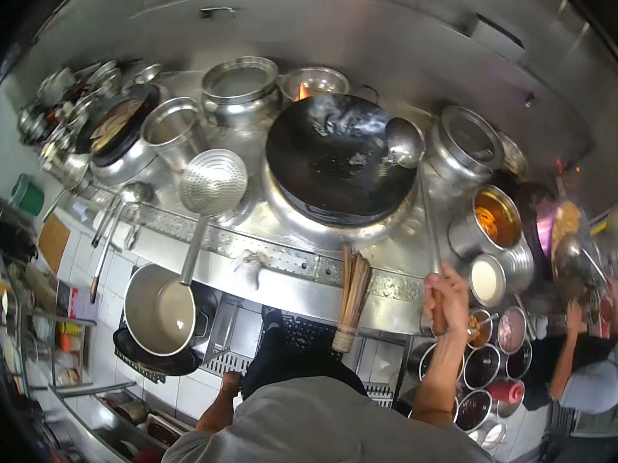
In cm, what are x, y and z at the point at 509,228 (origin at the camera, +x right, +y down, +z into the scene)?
(65.7, -0.4, 58.2)

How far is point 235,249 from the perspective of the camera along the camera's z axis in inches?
27.98

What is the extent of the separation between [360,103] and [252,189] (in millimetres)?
462

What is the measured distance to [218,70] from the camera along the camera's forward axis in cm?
74.2

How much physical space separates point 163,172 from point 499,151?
1.37m

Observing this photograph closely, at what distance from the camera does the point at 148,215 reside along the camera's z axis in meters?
0.72

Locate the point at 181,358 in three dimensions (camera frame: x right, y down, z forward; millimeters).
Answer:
(-565, 554, 823)

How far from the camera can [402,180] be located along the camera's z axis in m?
0.71

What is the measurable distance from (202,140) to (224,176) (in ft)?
0.78

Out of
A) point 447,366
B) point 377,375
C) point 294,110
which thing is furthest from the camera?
point 377,375

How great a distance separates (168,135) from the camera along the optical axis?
27.38 inches

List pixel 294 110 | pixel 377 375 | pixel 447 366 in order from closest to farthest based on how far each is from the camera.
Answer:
pixel 447 366 → pixel 294 110 → pixel 377 375

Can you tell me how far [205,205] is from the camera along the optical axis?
715 mm

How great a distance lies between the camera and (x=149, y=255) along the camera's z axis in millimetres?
631

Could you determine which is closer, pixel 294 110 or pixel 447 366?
pixel 447 366

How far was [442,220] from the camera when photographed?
78.6 cm

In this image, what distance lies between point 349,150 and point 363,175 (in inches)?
4.61

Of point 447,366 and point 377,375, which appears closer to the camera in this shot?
point 447,366

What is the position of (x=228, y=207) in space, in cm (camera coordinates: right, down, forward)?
(-25.7, -7.5, 72.7)

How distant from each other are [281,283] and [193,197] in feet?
1.31

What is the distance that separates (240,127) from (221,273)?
57.4 centimetres

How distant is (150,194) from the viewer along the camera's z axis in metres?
0.75
